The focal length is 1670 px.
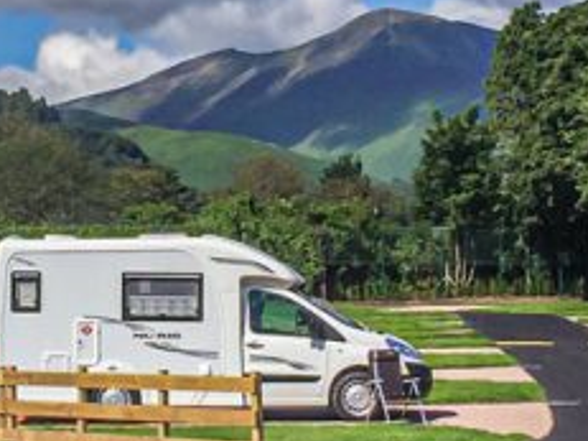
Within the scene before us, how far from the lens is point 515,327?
48.3 m

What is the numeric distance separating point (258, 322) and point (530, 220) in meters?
49.7

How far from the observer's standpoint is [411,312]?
60.2 metres

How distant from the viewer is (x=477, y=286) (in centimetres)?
7263

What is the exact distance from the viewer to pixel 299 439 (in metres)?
20.0

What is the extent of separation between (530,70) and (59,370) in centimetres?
5192

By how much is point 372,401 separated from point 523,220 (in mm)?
49923

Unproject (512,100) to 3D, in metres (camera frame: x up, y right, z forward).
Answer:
(5.22, 9.45, 73.31)

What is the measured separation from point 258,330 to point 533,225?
5062cm

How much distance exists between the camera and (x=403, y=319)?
2103 inches

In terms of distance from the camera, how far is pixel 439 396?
26.1 meters

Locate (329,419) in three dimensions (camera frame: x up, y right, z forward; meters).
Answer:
(-2.68, 0.47, 22.80)

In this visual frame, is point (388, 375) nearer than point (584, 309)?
Yes

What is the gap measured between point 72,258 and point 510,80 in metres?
52.7

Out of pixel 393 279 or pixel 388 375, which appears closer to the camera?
pixel 388 375

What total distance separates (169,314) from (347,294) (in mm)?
47702

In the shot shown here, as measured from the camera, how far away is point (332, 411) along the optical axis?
892 inches

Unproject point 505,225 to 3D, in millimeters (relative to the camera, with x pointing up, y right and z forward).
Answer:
(-203, 9373, 75604)

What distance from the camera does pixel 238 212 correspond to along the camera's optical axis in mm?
62750

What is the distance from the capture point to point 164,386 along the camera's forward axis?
18992 millimetres
